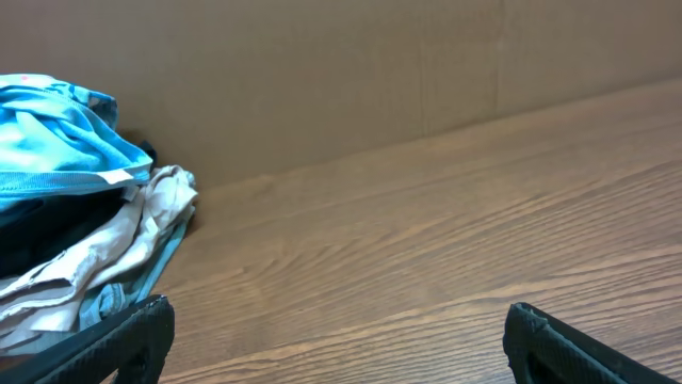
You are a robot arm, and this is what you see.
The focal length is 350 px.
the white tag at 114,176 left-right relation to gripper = left
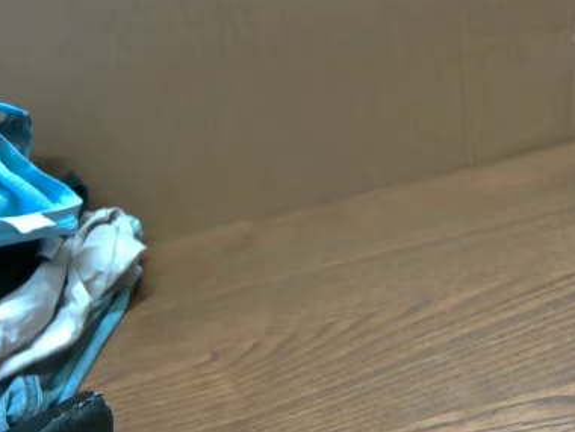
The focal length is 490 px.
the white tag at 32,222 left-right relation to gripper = left
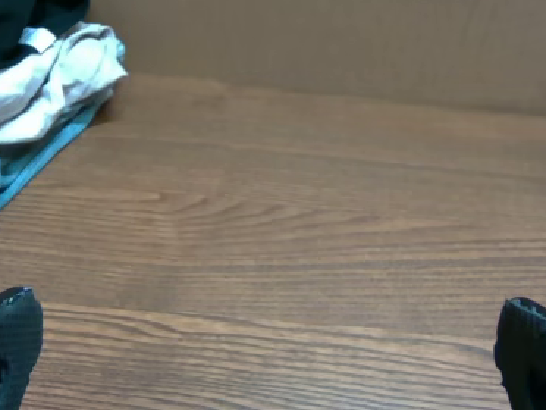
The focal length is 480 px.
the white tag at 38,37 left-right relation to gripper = left
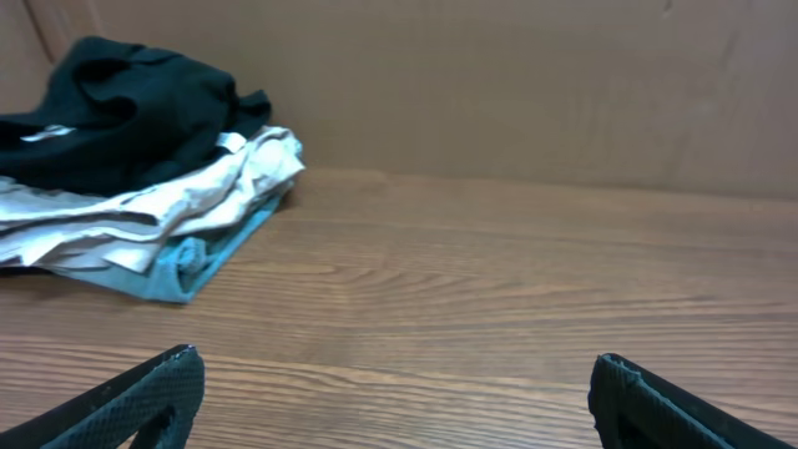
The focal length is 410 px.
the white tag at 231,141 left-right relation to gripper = left
